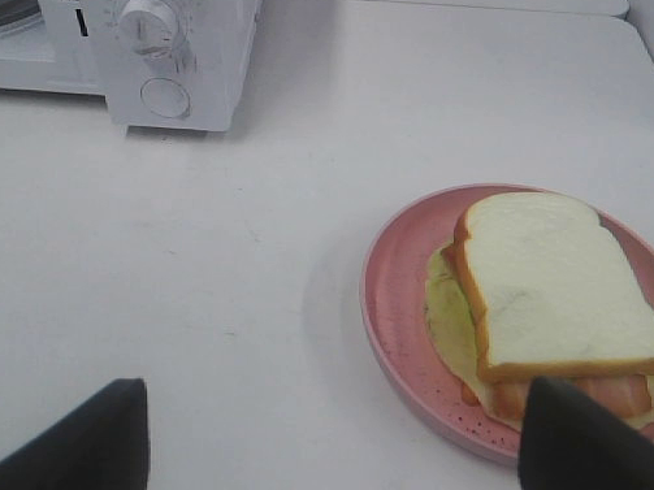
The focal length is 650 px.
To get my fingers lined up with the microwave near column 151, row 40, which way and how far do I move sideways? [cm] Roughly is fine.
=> 12 centimetres left.
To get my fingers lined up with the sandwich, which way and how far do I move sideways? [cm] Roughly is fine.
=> 12 centimetres right.
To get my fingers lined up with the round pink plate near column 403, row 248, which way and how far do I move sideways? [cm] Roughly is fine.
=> 5 centimetres right.
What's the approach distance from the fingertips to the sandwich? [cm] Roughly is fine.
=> Roughly 25 centimetres.
